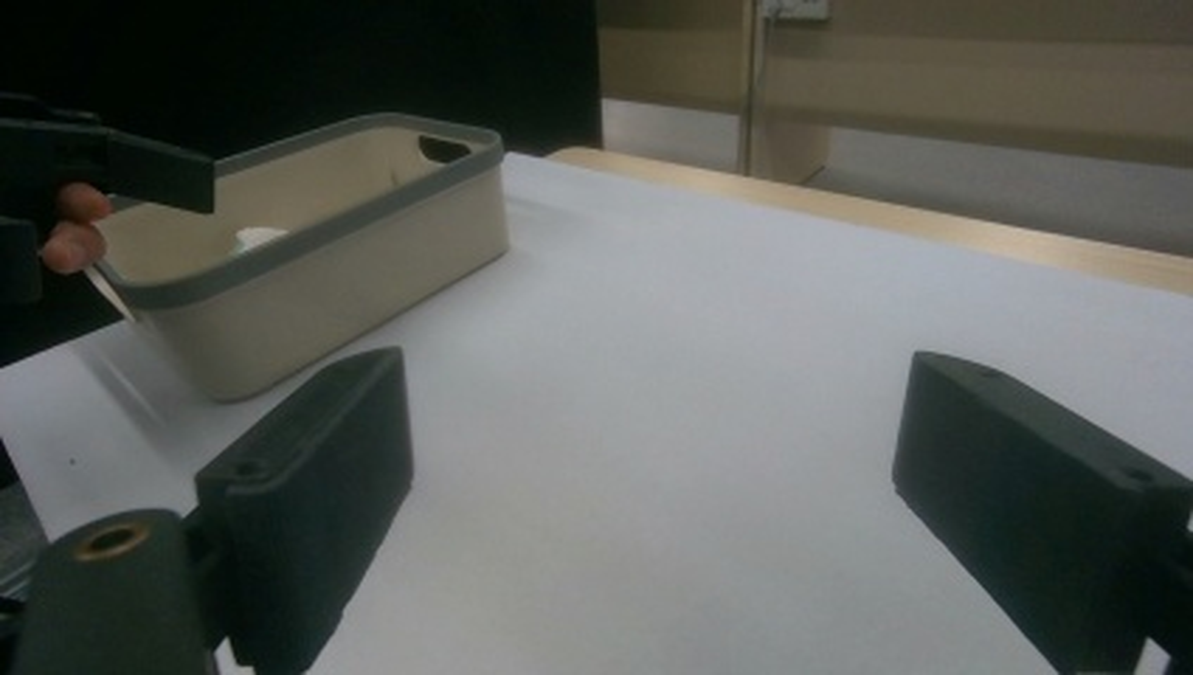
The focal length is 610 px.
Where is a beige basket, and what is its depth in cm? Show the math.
Position in the image: (350, 265)
Opposite edges: (144, 323), (503, 149)
Size in pixels = √((503 - 144)² + (323 - 149)²) = 399 px
Actual size ≈ 24.8 cm
Depth = focal length · actual size / size in pixels = 610 · 24.8 / 399 = 37.9 cm
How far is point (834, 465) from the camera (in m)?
0.285
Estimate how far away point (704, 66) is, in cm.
177.4
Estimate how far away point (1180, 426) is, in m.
0.284
